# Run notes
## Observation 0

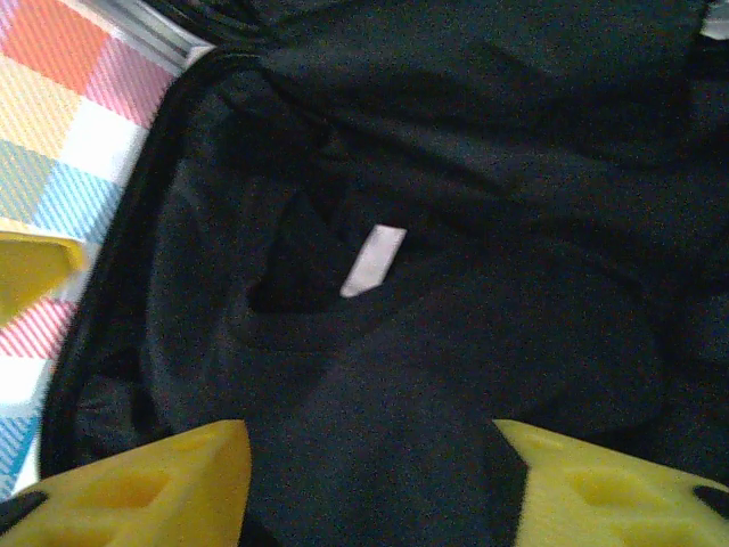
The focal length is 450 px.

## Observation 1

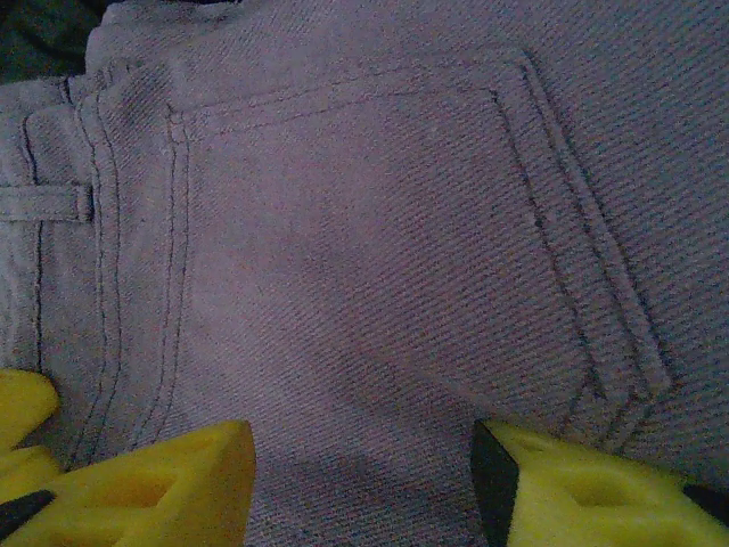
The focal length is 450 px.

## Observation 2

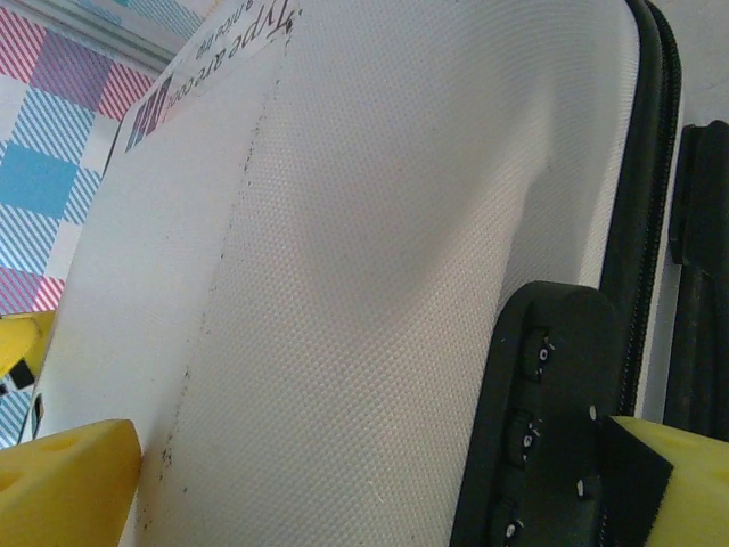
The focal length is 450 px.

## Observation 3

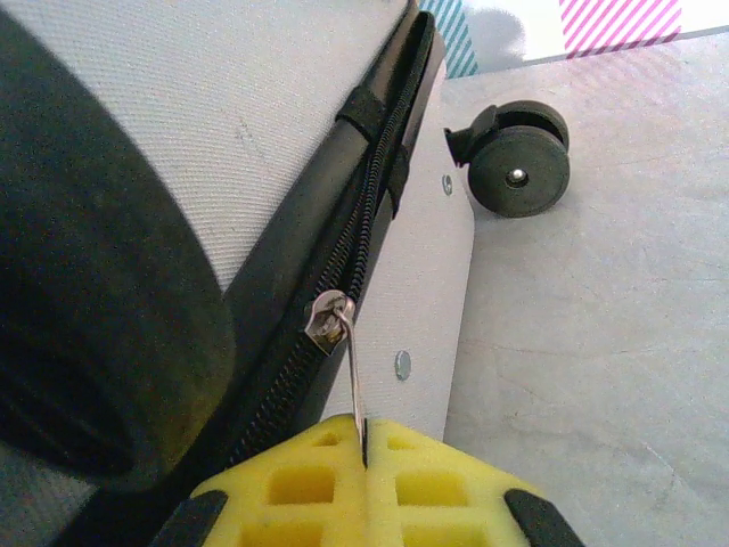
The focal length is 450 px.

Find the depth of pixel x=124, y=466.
64mm

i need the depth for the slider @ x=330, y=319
101mm

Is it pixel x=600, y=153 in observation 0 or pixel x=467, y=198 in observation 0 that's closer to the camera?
pixel x=600, y=153 in observation 0

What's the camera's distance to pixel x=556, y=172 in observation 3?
256mm

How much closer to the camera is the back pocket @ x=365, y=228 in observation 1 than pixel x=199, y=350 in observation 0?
171mm

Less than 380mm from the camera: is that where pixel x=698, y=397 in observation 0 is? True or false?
true

